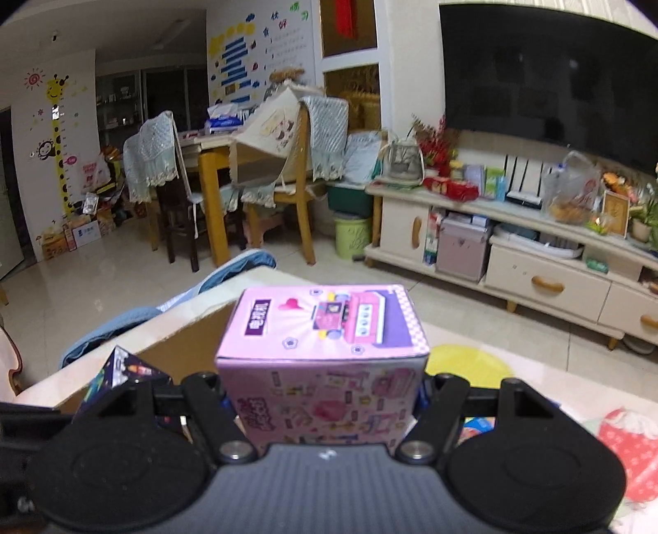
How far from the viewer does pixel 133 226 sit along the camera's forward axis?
2505 mm

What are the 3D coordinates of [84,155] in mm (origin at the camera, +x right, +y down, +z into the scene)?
(-2391, -1313, 2085)

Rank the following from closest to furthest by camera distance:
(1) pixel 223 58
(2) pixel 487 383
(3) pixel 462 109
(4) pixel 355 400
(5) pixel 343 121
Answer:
1. (4) pixel 355 400
2. (2) pixel 487 383
3. (3) pixel 462 109
4. (5) pixel 343 121
5. (1) pixel 223 58

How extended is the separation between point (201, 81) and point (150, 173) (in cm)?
311.7

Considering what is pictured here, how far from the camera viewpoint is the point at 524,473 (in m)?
0.04

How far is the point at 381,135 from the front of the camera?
137.7cm

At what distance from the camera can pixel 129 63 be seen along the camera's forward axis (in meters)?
2.34

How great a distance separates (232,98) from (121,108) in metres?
1.99

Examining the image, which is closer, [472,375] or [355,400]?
[355,400]

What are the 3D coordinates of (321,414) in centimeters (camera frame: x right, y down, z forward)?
(-0.2, 4.3, 9.9)

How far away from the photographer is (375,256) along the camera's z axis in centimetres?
139.6

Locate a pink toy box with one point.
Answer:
(325, 329)

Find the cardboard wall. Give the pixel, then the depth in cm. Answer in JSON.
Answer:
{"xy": [181, 353], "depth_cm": 26.0}

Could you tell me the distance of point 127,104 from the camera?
2.66 metres

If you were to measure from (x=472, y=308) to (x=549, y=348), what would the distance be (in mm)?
360

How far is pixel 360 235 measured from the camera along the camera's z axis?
4.806 feet

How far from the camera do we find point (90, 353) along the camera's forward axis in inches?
13.39

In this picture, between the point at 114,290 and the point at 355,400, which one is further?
the point at 114,290

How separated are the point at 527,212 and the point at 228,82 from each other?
2.30 meters
